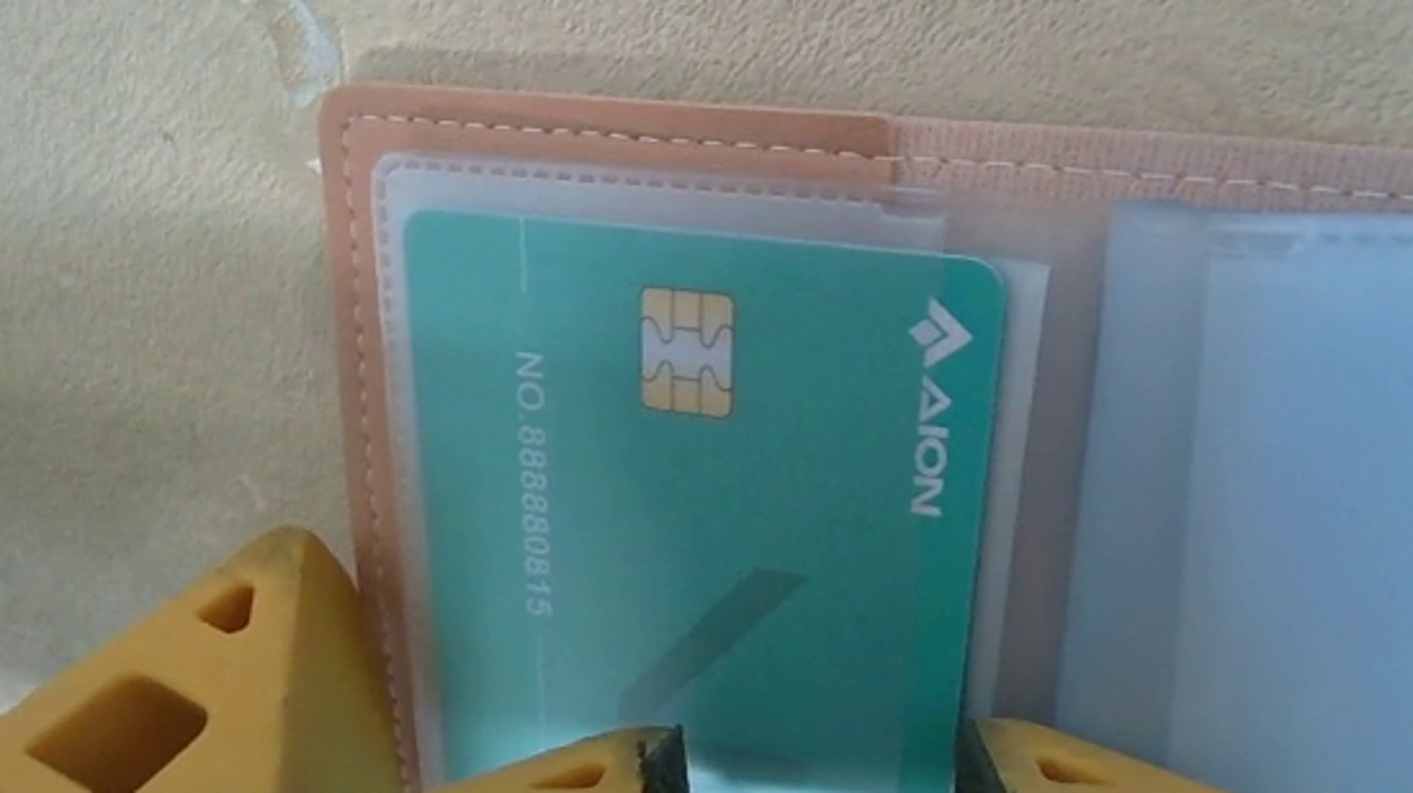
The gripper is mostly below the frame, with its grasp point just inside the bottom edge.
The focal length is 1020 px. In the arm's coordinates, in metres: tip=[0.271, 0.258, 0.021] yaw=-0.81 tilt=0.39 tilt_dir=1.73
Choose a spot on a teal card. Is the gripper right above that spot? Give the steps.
Teal card: pixel (773, 462)
Going straight down, the gripper lands at: (840, 743)
Gap right in the picture ≈ -0.006 m
Gap up in the picture ≈ 0.027 m
Picture right, in the arm's axes = (cos(yaw), sin(yaw)) = (cos(-0.81), sin(-0.81)) = (0.689, -0.724)
Picture up, in the arm's axes = (-sin(yaw), cos(yaw)) = (0.724, 0.689)
Move = gap right * picture right + gap up * picture up = -0.006 * (0.689, -0.724) + 0.027 * (0.724, 0.689) = (0.015, 0.023) m
Target = tip + move = (0.271, 0.258) + (0.015, 0.023) = (0.286, 0.281) m
Distance to move = sqrt(0.015^2 + 0.023^2) = 0.027 m
Lined up (within 0.02 m)? 0.027 >= 0.02, so no
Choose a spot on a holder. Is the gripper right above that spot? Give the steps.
Holder: pixel (618, 140)
Going straight down, the gripper lands at: (840, 743)
Gap right in the picture ≈ -0.023 m
Gap up in the picture ≈ 0.056 m
Picture right, in the arm's axes = (cos(yaw), sin(yaw)) = (cos(-0.81), sin(-0.81)) = (0.689, -0.724)
Picture up, in the arm's axes = (-sin(yaw), cos(yaw)) = (0.724, 0.689)
Move = gap right * picture right + gap up * picture up = -0.023 * (0.689, -0.724) + 0.056 * (0.724, 0.689) = (0.025, 0.055) m
Target = tip + move = (0.271, 0.258) + (0.025, 0.055) = (0.296, 0.313) m
Distance to move = sqrt(0.025^2 + 0.055^2) = 0.060 m
Lined up (within 0.02 m)? 0.060 >= 0.02, so no
